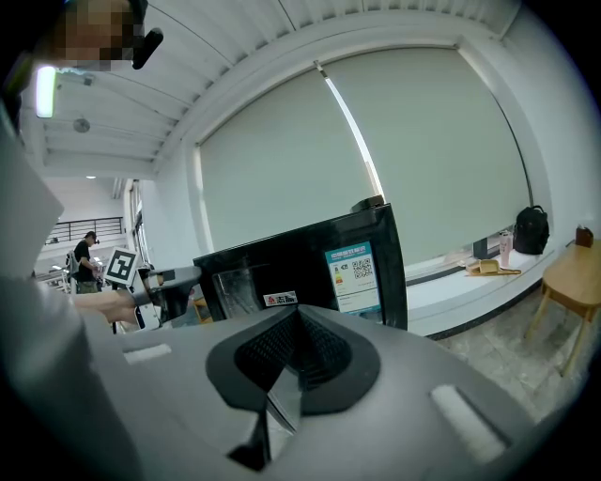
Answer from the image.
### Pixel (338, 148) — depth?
91.2 cm

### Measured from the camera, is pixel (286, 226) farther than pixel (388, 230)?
yes

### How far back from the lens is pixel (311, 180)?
101.5 cm

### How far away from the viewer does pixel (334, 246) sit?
19.1 cm

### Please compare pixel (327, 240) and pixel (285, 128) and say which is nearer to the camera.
pixel (327, 240)

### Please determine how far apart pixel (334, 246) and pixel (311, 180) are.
93.4 cm

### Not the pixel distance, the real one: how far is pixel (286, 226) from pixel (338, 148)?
71.1 cm

